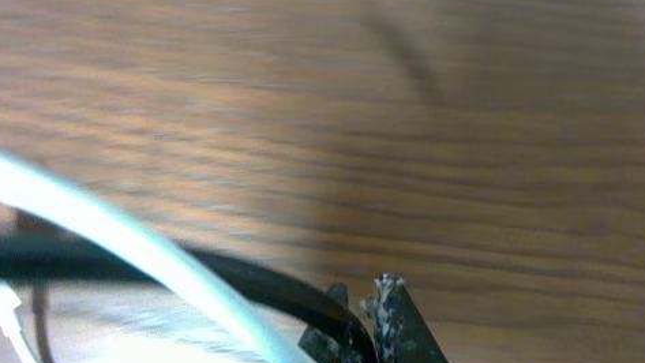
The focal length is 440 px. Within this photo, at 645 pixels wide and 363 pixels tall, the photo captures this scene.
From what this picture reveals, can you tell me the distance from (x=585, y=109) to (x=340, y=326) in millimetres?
121

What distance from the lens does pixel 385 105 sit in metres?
0.143

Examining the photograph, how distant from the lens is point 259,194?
14.1cm

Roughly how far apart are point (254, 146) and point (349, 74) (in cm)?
3.9

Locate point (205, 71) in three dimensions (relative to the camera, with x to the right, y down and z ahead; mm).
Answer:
(-37, -35, 144)

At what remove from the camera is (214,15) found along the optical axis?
0.476ft

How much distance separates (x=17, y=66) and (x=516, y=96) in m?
0.161

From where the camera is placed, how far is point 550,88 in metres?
0.144

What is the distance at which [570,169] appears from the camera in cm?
14.2

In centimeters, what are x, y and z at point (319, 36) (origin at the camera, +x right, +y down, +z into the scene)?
(-0.1, -4.8, 14.5)

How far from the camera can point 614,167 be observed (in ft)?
0.465

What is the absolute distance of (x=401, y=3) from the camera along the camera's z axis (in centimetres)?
14.6

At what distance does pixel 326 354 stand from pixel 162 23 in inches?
4.77

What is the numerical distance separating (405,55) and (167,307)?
10.9 cm

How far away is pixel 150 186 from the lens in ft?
0.462

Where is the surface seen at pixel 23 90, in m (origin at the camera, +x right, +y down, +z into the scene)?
(-0.092, -0.028, 0.143)

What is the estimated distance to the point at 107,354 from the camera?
0.137 metres

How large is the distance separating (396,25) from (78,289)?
0.423 feet
